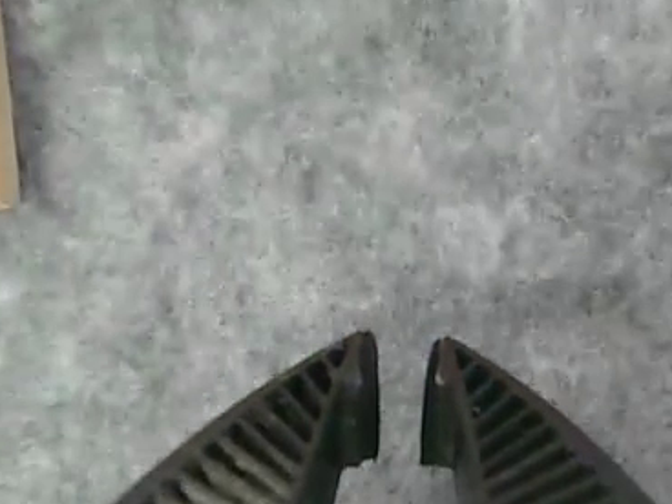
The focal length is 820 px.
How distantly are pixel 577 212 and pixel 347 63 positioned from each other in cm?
4.7

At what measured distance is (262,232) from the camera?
0.141 meters

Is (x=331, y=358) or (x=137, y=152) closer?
(x=331, y=358)

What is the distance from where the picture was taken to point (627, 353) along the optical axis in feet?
0.445

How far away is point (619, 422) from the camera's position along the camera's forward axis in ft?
0.443

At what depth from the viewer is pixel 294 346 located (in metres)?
0.139

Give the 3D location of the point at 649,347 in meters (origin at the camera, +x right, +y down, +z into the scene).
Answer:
(0.053, 0.016, 0.136)

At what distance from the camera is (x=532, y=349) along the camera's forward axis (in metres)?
0.137

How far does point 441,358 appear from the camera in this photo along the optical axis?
122 mm

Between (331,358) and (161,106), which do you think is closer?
(331,358)

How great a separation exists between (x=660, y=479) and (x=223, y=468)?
0.250ft

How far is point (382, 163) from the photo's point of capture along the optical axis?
0.140m

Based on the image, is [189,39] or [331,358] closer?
[331,358]

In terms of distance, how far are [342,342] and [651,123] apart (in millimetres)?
66

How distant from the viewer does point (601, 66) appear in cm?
13.9

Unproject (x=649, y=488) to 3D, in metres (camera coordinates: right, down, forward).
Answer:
(0.052, 0.040, 0.134)

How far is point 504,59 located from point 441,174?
0.023 meters

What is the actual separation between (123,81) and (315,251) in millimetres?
43

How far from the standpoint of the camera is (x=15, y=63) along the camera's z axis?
0.474ft

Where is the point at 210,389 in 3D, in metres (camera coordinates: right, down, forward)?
(-0.020, 0.023, 0.139)

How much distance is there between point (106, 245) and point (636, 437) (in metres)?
0.094
